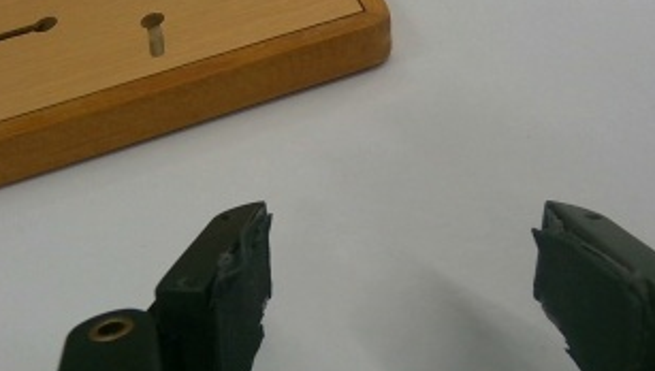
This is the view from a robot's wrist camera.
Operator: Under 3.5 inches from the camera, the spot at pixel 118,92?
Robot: nope
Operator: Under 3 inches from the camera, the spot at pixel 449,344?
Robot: nope
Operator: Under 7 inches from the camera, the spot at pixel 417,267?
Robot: yep
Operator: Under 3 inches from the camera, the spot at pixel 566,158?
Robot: nope
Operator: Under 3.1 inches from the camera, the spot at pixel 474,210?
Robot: nope
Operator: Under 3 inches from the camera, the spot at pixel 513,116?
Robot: nope
